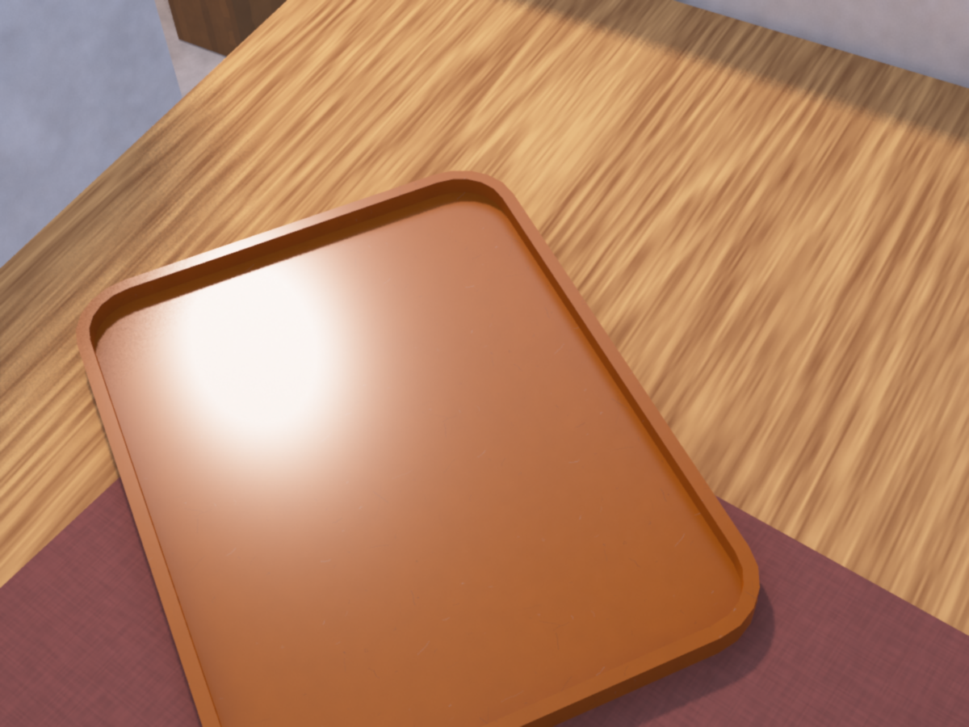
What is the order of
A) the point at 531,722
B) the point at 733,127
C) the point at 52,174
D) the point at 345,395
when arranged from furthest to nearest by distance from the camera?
the point at 52,174 > the point at 733,127 > the point at 345,395 > the point at 531,722

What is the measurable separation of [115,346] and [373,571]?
16.8cm

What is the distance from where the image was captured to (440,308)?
609mm

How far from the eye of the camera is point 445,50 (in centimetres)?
73.0

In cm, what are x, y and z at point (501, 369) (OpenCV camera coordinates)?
(0.7, 0.3, 58.5)

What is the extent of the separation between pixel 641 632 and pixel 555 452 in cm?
8.7

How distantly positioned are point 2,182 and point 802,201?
572 millimetres

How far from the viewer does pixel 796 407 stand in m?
0.569

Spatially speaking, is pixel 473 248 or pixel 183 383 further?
pixel 473 248

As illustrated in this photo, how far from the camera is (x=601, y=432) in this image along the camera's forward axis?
561 millimetres

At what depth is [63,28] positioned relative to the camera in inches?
37.20

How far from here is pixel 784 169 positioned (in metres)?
0.659

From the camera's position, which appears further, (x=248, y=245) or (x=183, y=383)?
(x=248, y=245)

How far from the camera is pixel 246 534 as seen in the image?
539mm

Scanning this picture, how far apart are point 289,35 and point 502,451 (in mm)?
306

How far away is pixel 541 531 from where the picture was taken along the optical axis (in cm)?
53.3

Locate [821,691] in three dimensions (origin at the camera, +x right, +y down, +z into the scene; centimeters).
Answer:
(12.0, 11.7, 48.8)
